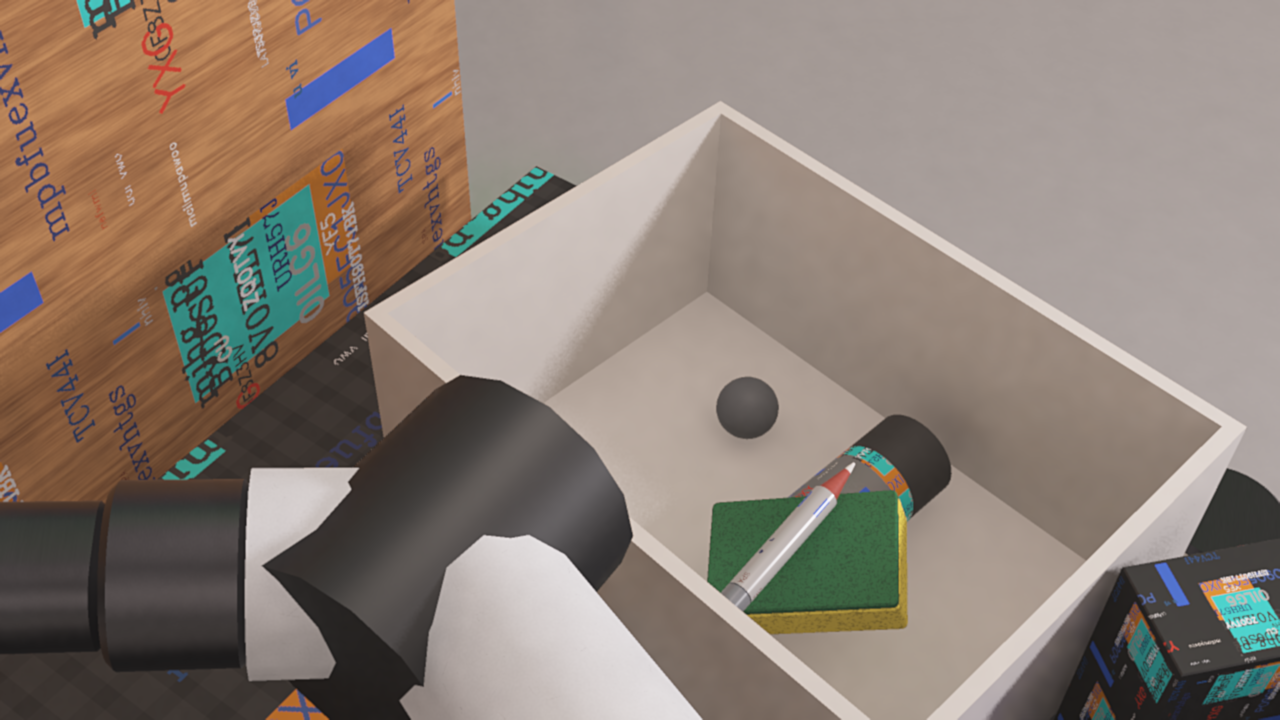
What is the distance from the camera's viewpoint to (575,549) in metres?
0.54

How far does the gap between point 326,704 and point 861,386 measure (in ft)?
1.82

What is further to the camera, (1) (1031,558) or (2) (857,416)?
(2) (857,416)

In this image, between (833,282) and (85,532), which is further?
(833,282)

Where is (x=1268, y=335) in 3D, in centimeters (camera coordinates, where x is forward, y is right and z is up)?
(216.1, 92.3, 3.6)

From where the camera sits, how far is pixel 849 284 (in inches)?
38.72

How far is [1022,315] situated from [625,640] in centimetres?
46.4

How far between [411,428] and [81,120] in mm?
470

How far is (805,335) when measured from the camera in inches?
41.29

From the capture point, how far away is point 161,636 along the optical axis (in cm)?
51.2

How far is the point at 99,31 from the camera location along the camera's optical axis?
0.89 m

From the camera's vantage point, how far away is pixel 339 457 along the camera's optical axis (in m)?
1.00

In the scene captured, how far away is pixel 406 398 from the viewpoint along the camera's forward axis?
2.862 ft

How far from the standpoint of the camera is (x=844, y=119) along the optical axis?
2492 mm

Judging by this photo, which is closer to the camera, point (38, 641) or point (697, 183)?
point (38, 641)

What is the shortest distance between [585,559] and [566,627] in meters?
0.07

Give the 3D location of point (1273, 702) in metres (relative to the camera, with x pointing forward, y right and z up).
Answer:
(0.743, 0.320, -0.173)
